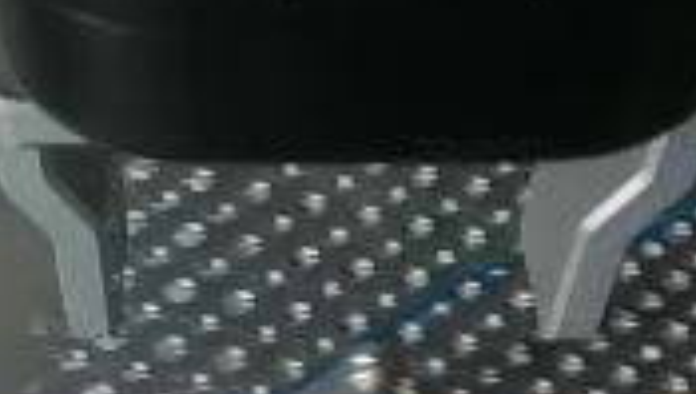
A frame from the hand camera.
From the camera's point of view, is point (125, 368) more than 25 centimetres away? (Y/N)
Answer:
Y
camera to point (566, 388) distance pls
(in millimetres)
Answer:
Point (566, 388) sits about 425 millimetres away.
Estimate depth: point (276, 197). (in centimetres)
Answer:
It's roughly 41.5 centimetres from the lens.
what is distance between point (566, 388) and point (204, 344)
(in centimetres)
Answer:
They're about 12.8 centimetres apart.
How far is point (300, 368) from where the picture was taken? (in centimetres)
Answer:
About 39.7 centimetres from the camera.
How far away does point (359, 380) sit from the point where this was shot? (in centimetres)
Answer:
Looks like 23.9 centimetres.
